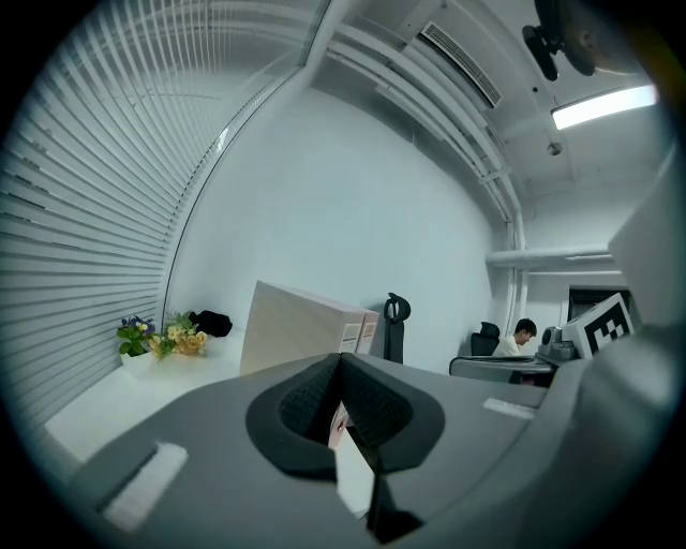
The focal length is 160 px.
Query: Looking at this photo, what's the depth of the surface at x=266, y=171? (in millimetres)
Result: 793 millimetres
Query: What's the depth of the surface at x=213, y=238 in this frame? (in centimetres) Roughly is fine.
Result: 68 centimetres
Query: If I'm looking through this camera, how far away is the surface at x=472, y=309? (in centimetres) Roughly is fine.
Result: 165 centimetres
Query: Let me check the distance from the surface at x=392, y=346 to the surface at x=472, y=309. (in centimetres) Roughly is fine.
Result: 164 centimetres
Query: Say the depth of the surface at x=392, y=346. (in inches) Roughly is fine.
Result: 28 inches
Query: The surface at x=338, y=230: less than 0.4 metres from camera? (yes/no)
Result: no
